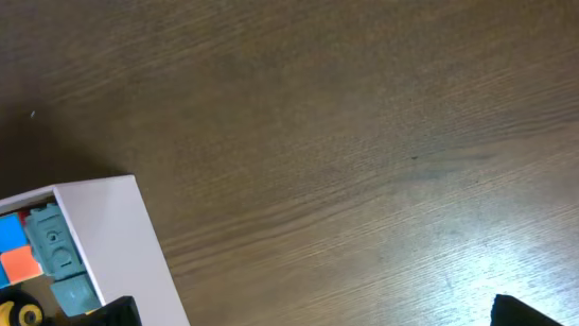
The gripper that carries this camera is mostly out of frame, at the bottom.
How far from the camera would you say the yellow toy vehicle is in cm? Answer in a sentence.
The yellow toy vehicle lies at roughly 27.7 centimetres from the camera.

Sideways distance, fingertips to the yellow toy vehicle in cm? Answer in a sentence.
The left/right gap between the gripper fingers and the yellow toy vehicle measures 24.4 centimetres to the left.

